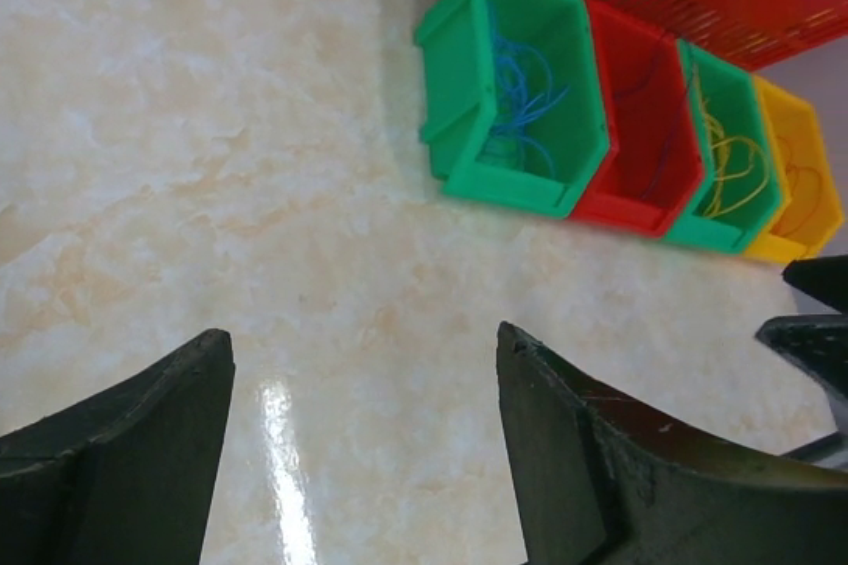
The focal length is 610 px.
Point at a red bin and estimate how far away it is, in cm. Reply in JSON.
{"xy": [652, 170], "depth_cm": 54.7}
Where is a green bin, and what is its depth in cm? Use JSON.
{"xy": [539, 13], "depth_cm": 49.4}
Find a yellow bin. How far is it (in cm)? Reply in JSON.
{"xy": [808, 223], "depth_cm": 64.5}
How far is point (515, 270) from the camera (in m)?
0.483
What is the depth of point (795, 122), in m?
0.666
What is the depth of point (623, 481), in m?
0.075
